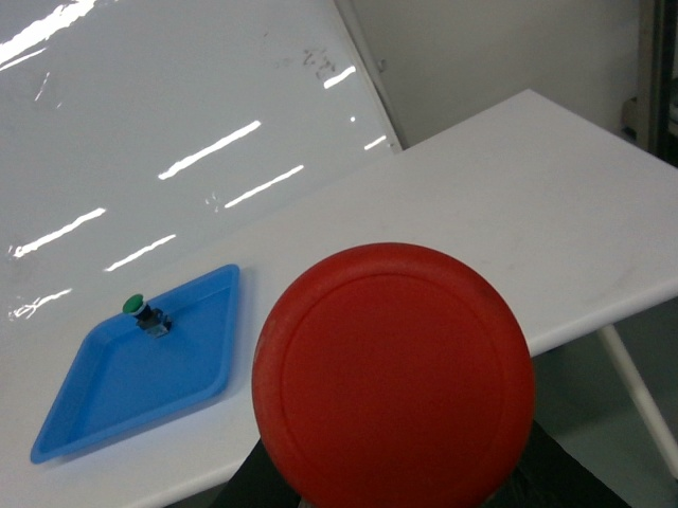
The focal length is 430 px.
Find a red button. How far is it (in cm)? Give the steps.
Location: (393, 388)
Edges: (252, 375), (533, 375)
Size in the image = 533 - 252 = 281 px
Physical size ≈ 4.3 cm
Distance = focal length * physical size / size in the image = 430 * 4.3 / 281 = 6.6 cm
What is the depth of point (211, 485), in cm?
46.0
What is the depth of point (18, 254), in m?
0.866
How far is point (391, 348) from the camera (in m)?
0.065
